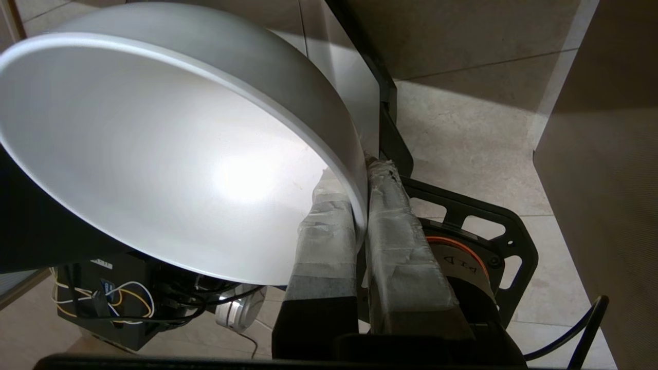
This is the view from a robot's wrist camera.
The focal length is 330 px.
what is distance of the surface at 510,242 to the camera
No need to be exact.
Somewhere near 0.31 m.
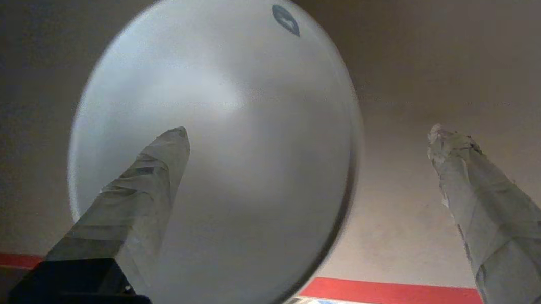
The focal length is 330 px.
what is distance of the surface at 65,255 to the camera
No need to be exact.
Somewhere near 0.07 m.
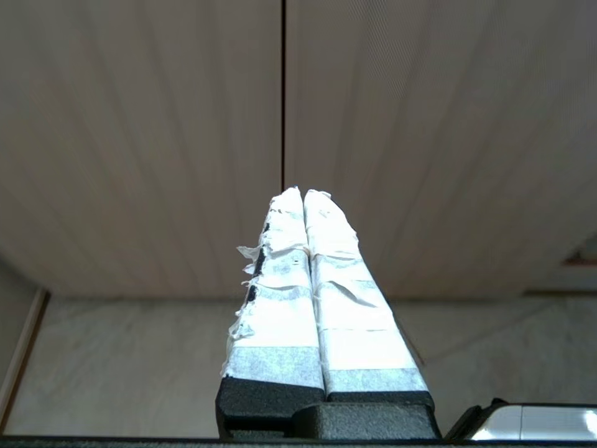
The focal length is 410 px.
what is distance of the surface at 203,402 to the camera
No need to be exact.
Somewhere near 0.67 m.
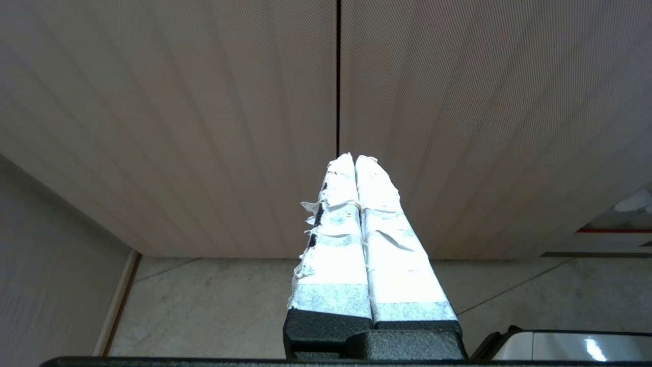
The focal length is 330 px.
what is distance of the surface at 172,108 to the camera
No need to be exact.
Somewhere near 0.33 m.
